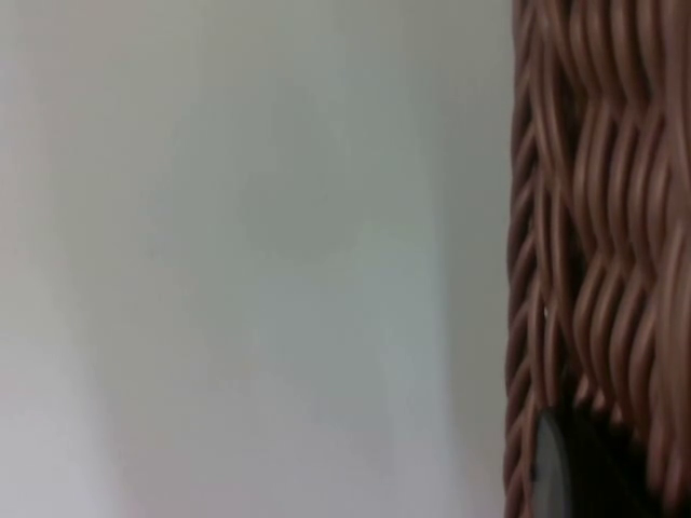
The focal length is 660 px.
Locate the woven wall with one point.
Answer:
[605, 216]

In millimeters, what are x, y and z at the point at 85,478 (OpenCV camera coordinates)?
(-86, 68, 218)

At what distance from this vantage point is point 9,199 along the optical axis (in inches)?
8.06

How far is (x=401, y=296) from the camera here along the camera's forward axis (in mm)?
260

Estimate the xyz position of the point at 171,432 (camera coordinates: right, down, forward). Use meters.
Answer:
(-0.061, 0.055, 0.229)

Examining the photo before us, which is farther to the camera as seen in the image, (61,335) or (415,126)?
(415,126)

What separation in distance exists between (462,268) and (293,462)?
10.2cm

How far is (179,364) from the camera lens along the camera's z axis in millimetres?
228

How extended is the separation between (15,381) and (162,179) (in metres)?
0.078

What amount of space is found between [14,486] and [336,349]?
11.5 cm

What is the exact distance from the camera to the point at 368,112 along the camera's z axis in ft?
0.822

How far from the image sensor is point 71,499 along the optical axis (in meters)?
0.217

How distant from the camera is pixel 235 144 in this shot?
231 millimetres

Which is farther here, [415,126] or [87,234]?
[415,126]

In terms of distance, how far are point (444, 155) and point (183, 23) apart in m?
0.108

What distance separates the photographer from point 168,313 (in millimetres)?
226

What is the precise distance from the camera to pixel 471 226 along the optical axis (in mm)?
271

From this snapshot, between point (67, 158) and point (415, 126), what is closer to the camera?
point (67, 158)
